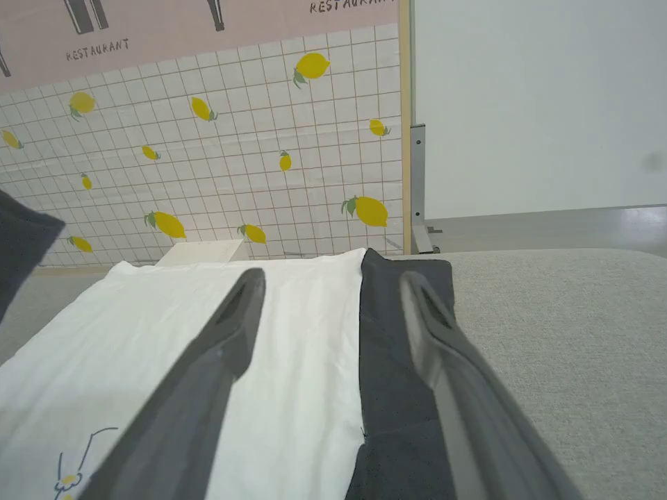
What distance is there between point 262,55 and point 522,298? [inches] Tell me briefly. Looks like 28 in.
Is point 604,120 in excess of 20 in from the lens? Yes
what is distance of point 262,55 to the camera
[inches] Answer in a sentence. Point 262,55 sits about 30 in away.
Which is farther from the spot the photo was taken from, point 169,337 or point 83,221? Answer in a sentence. I'd go with point 83,221.
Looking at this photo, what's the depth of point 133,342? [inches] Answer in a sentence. It's 13 in away.
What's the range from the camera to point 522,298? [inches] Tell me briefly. Roughly 13 in from the viewpoint.
